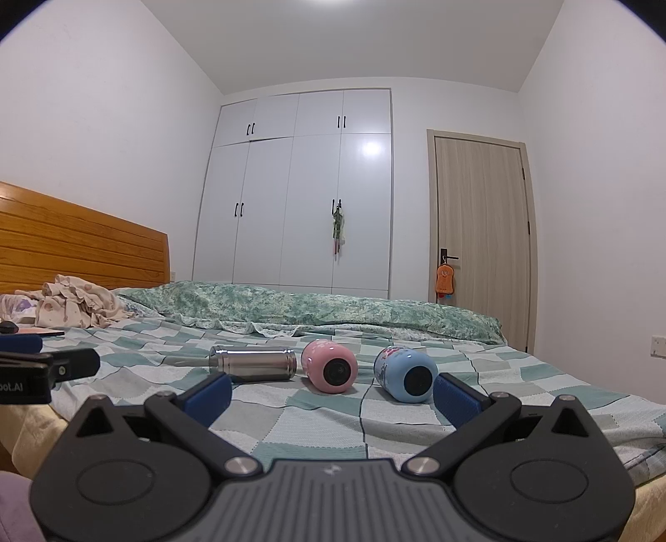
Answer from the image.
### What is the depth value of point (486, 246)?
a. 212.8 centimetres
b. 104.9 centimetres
a. 212.8 centimetres

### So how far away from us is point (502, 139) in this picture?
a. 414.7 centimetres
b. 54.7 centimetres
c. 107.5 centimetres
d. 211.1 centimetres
d. 211.1 centimetres

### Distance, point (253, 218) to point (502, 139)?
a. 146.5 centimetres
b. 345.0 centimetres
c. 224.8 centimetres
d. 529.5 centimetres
c. 224.8 centimetres

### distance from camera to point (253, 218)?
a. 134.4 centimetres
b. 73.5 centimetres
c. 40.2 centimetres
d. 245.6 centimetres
d. 245.6 centimetres

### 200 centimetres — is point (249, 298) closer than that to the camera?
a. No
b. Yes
b. Yes

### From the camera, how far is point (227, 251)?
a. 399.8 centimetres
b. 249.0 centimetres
b. 249.0 centimetres

